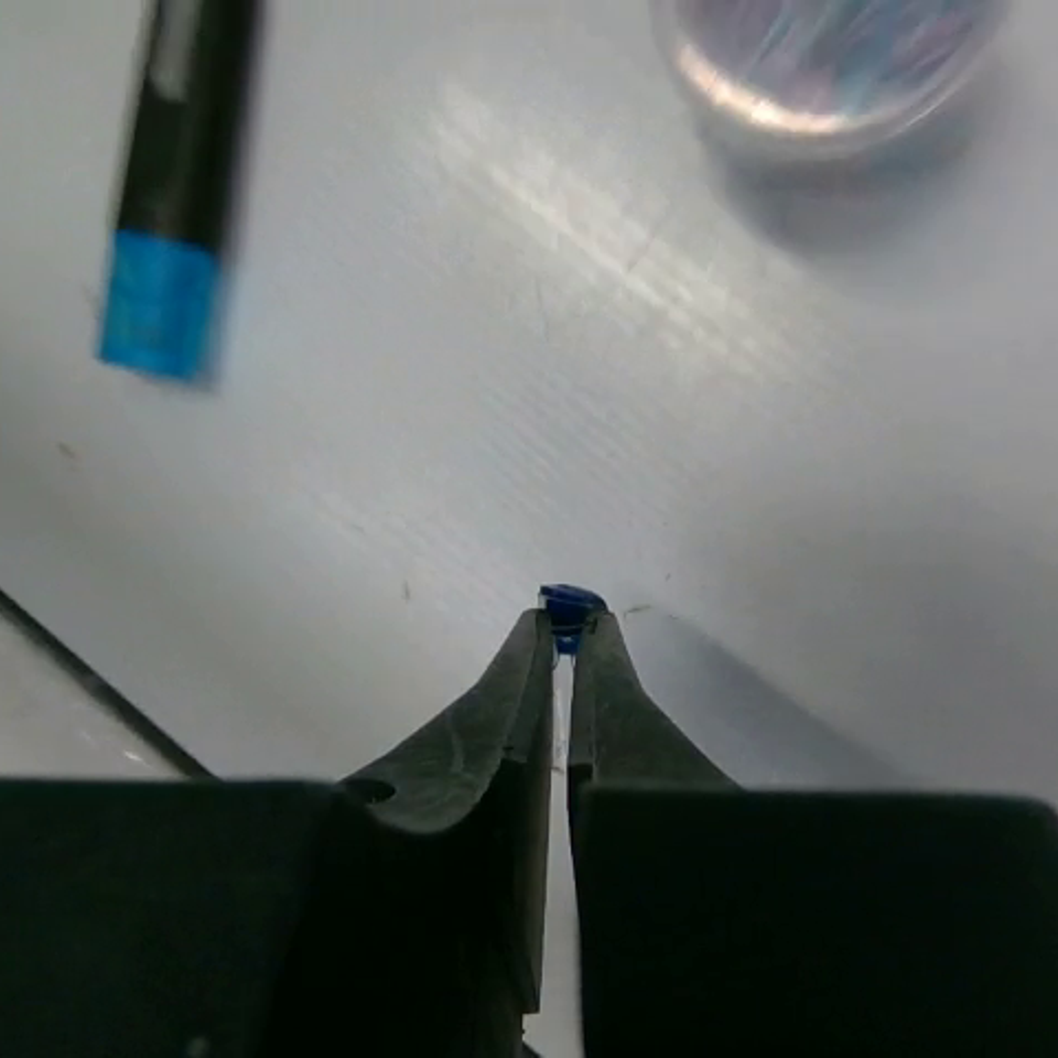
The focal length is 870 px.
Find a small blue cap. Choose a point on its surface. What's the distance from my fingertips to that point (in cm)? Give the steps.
Where the fingertips would meet: pixel (569, 634), depth ≈ 14.9 cm
Small blue cap: pixel (159, 276), depth ≈ 20.6 cm
Forward = object depth - fingertip depth = 20.6 - 14.9 = 5.7 cm
Right of the fingertips ≈ -10.1 cm
Down from the fingertips ≈ -7.8 cm
Distance = √(forward² + right² + down²) = √(5.7² + (-10.1)² + (-7.8)²) = 14.0 cm
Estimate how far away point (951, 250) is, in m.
0.185
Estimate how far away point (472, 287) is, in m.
0.206
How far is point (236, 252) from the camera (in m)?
0.217
